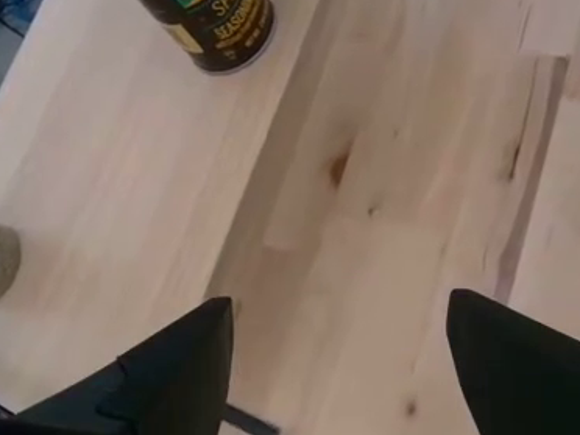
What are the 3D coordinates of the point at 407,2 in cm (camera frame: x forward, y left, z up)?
(40.4, -9.4, 17.1)

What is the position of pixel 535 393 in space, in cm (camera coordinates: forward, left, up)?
(7.2, -3.6, -2.6)

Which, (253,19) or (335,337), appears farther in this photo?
(335,337)

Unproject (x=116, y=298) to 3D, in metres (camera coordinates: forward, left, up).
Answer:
(0.237, 0.082, -0.038)

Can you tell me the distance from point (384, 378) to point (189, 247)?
0.167 metres

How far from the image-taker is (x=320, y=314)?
35.0 centimetres

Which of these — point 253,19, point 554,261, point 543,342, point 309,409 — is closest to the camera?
point 543,342

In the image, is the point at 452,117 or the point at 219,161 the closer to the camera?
the point at 219,161

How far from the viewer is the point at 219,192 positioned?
0.766 feet

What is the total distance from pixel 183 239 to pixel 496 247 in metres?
0.203

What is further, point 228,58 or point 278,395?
point 278,395

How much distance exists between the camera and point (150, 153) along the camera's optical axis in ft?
0.843

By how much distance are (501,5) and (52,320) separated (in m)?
0.366

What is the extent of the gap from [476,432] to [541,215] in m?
0.140

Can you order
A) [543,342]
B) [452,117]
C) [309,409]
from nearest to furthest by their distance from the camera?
[543,342] < [309,409] < [452,117]

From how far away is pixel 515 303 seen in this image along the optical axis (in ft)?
1.010

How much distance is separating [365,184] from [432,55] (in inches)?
4.41

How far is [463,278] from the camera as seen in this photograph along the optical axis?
0.324m

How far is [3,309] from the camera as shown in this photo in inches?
10.32

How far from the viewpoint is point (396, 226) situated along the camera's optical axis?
0.350m

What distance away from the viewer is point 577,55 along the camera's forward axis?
0.342 m

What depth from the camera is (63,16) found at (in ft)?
1.040

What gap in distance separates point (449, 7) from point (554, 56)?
89 millimetres
